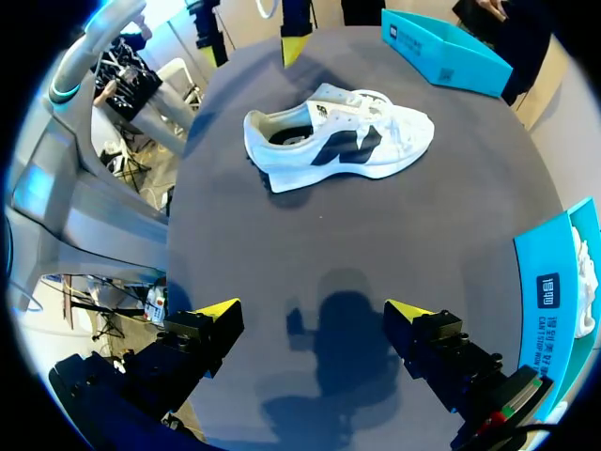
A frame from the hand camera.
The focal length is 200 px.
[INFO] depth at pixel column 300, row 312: 25 cm.
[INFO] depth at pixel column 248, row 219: 30 cm.
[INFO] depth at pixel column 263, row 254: 28 cm.
